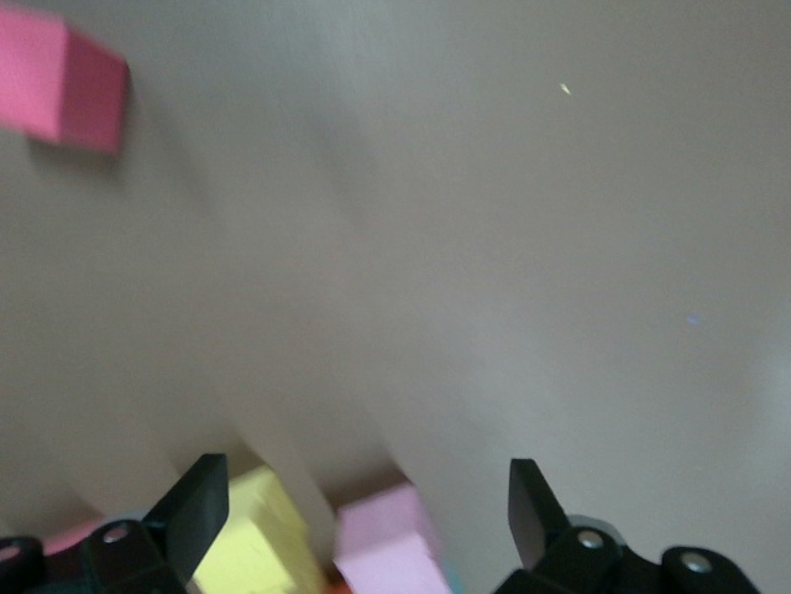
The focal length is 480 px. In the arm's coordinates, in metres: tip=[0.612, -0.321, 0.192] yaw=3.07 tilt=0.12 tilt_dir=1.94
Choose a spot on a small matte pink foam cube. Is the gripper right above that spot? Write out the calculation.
Small matte pink foam cube: at (62, 83)
Where the gripper would land: (371, 334)
Offset right in the image ≈ -0.162 m
Offset up in the image ≈ 0.162 m
Image right, in the arm's axes = (cos(yaw), sin(yaw)) = (cos(3.07), sin(3.07)) = (-0.997, 0.072)
Image up, in the arm's axes = (-sin(yaw), cos(yaw)) = (-0.072, -0.997)
Move = offset right · image right + offset up · image up = -0.162 · (-0.997, 0.072) + 0.162 · (-0.072, -0.997) = (0.150, -0.173) m
New position = tip + move = (0.612, -0.321) + (0.150, -0.173) = (0.762, -0.494) m
Length of the move = √(0.150² + (-0.173)²) = 0.229 m
Lined up (within 0.02 m)? 0.229 ≥ 0.02, so no
